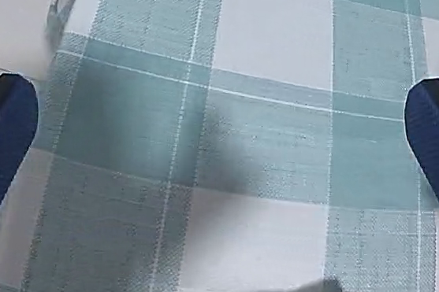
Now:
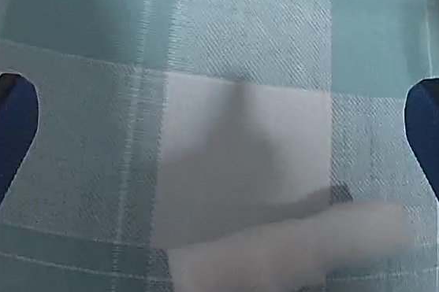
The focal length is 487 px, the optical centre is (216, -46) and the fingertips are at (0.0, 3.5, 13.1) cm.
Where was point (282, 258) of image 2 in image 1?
out of view
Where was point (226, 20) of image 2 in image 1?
[242, 144]
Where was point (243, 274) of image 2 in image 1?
out of view
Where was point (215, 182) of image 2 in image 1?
[226, 275]
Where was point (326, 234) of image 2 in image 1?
out of view
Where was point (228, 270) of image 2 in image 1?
out of view
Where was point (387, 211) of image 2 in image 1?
out of view
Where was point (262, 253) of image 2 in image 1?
out of view
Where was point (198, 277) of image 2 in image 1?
out of view
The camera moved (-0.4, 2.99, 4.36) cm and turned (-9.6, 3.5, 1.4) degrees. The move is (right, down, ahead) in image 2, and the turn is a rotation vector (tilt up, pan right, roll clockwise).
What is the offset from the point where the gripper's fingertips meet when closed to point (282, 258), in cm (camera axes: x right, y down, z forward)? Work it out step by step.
Match in image 1: out of view, so can't triangulate
Depth ≈ 13.9 cm
Right of the camera ≈ 2.2 cm
Down from the camera ≈ 10.2 cm
Offset = (right, down, depth) - fingertips = (2.2, 10.2, 13.9) - (0.0, 3.5, 13.1) = (2.2, 6.7, 0.8) cm
If I closed now, would that point be between the fingertips? no
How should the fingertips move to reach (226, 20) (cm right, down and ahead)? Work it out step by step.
Match in image 1: (242, 144)
Lens distortion: too large to triangulate
Depth ≈ 21.4 cm
Right of the camera = (x - centre x) × depth / focal length = (226 - 216) × 21.4 / 487 = 0.4 cm
Down from the camera = (y - centre y) × depth / focal length = (20 - (-46)) × 21.4 / 487 = 2.9 cm
Offset = (right, down, depth) - fingertips = (0.4, 2.9, 21.4) - (0.0, 3.5, 13.1) = (0.4, -0.6, 8.3) cm
If I closed now, would that point be between the fingertips? no
